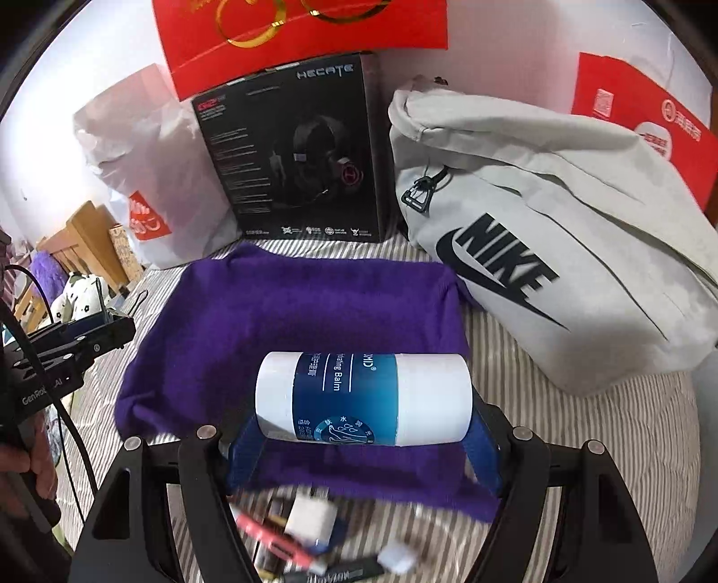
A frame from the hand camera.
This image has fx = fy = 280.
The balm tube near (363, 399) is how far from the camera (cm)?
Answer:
8.4 centimeters
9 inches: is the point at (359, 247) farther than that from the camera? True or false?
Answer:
true
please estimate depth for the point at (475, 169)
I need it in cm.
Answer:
21.8 centimeters
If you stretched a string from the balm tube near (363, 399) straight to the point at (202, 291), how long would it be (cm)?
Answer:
31.5 centimeters
